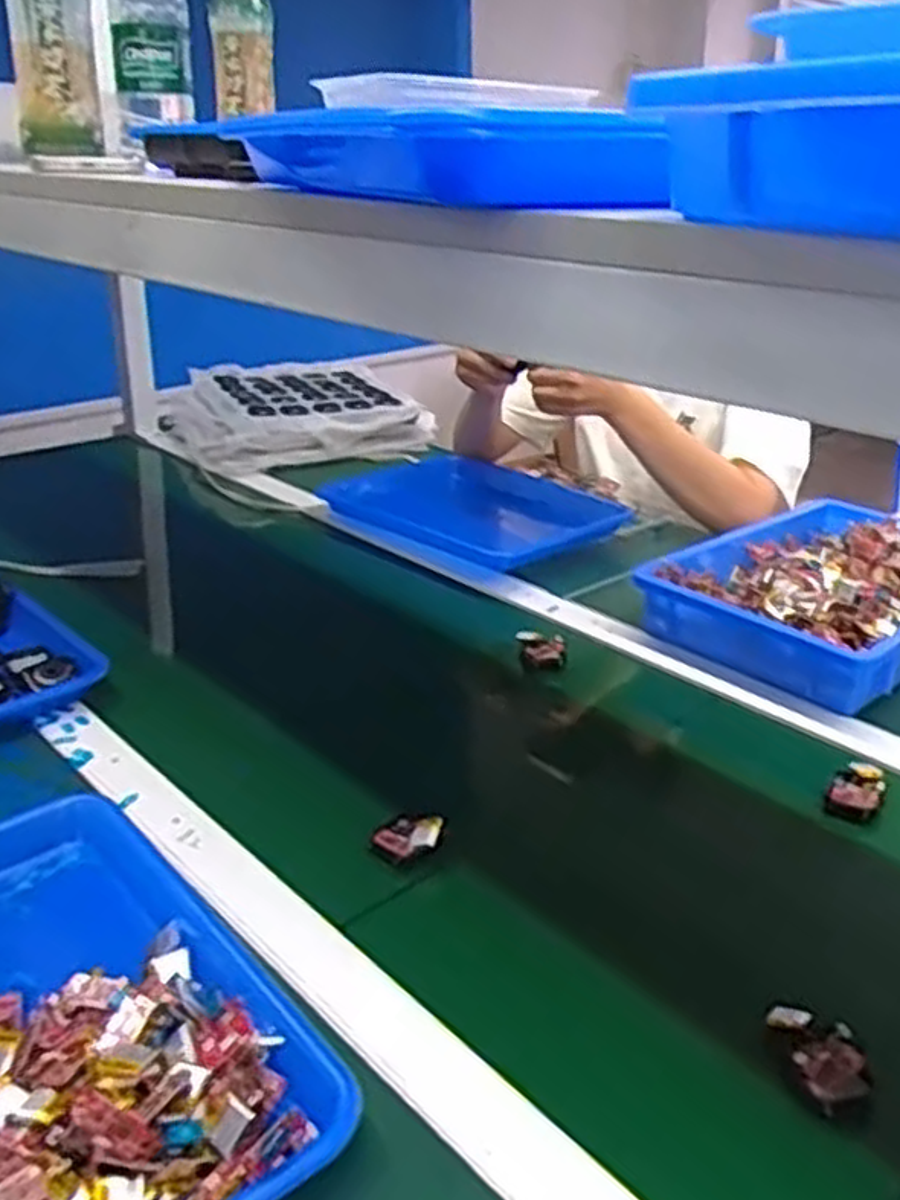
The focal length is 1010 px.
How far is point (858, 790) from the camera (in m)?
0.72
